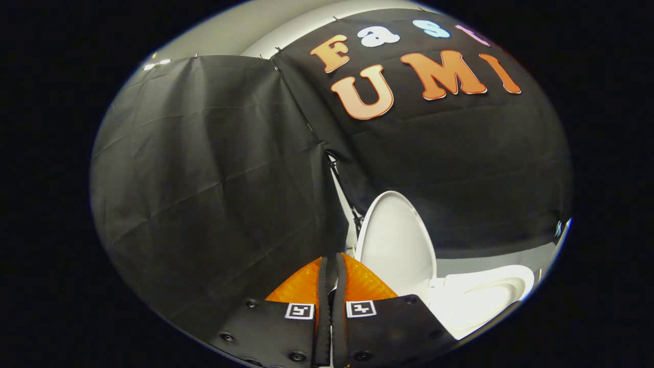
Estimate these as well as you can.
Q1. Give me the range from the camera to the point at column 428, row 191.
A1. Close to 845 mm.

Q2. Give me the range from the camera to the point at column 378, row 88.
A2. Close to 704 mm.

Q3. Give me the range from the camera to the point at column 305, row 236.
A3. Close to 871 mm.

